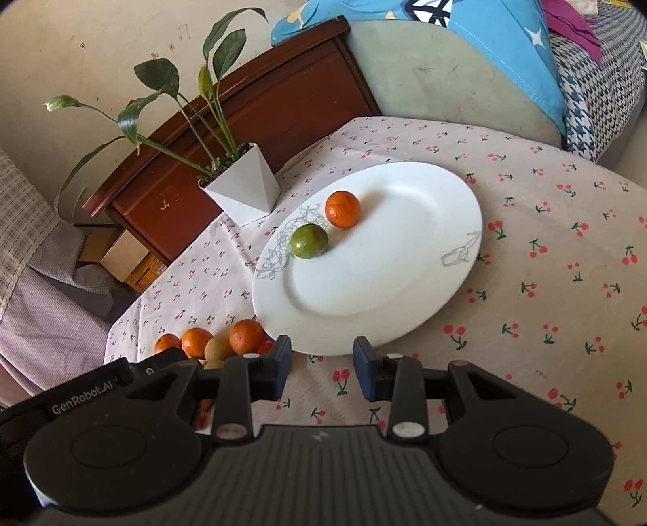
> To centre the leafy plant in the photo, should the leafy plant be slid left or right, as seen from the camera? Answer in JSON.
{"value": "right"}
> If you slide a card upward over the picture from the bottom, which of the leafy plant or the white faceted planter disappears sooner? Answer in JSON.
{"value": "the white faceted planter"}
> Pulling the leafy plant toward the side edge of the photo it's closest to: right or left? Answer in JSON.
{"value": "left"}
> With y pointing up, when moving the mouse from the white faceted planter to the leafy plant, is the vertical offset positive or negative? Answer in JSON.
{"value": "positive"}
